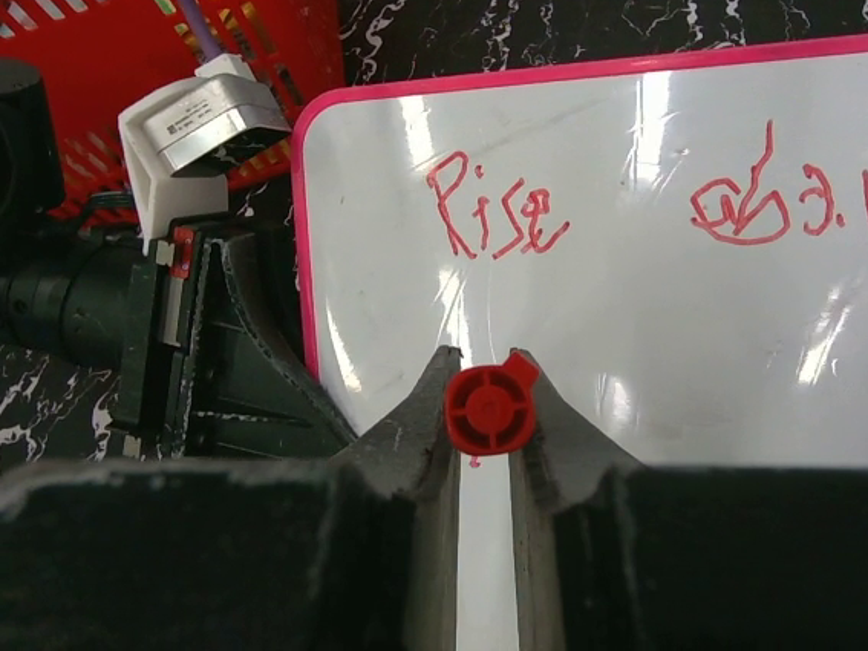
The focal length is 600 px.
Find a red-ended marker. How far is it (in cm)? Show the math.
Position in the image: (487, 397)
Edges: (492, 366), (492, 454)
Size in pixels = 454 − 366 = 88 px
Physical size ≈ 1.4 cm
Distance from the camera = focal length × physical size / size in pixels = 600 × 1.4 / 88 = 9.5 cm
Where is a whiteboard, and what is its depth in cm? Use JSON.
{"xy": [726, 241], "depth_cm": 22.3}
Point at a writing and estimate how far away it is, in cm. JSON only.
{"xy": [750, 218], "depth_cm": 22.0}
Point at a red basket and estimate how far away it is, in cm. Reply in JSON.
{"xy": [89, 11], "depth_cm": 36.1}
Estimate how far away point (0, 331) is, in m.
0.248
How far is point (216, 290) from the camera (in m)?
0.242
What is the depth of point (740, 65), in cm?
21.4
